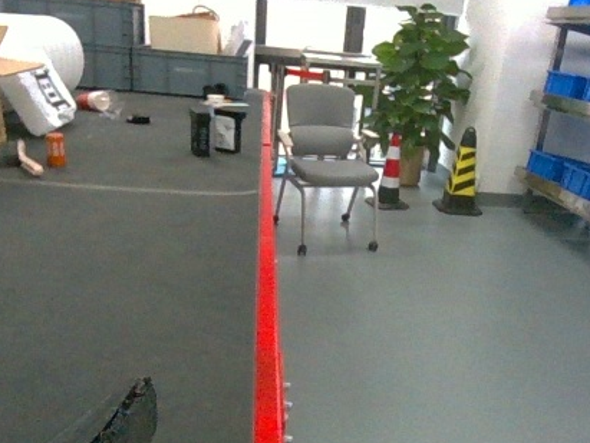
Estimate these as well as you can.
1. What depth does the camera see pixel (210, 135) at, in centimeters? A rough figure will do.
183
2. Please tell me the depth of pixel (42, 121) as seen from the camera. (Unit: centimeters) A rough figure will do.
191
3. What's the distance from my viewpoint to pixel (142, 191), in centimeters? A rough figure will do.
144
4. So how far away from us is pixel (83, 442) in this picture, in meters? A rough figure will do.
0.08
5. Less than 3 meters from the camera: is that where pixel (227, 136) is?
Yep
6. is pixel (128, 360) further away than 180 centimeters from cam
Nope
